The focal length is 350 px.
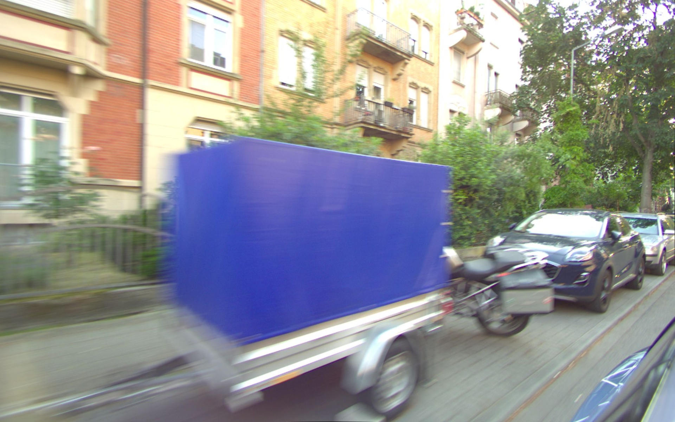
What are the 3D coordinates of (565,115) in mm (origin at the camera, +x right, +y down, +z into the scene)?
(10320, -3924, 15499)

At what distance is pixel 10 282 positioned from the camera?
4.34m

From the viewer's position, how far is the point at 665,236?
865 cm

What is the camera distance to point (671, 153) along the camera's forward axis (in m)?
16.9

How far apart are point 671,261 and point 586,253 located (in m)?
5.89

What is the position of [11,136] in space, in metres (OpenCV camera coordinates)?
(-7.81, -1.64, 8.48)

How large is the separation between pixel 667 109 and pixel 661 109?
190 centimetres

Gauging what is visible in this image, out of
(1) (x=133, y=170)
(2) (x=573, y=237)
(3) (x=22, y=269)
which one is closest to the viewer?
(3) (x=22, y=269)

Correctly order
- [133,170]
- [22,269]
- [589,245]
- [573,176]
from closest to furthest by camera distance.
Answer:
[22,269] < [589,245] < [133,170] < [573,176]

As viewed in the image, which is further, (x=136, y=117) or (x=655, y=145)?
(x=655, y=145)

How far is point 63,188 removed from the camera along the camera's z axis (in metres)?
3.98

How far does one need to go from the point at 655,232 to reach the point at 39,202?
13.7 metres

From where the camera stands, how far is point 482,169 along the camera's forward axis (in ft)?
31.0

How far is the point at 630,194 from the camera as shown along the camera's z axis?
21.2m

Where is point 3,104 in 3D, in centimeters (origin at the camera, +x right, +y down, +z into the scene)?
(-795, -237, 842)

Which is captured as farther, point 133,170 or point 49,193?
point 133,170

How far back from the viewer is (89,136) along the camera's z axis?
29.6ft

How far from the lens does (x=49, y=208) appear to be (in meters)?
3.90

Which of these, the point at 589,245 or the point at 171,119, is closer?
the point at 589,245

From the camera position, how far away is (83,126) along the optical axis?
8.92 meters

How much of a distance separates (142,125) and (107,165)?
54.0 inches

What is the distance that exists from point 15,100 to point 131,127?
250 centimetres

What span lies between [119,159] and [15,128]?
2254mm
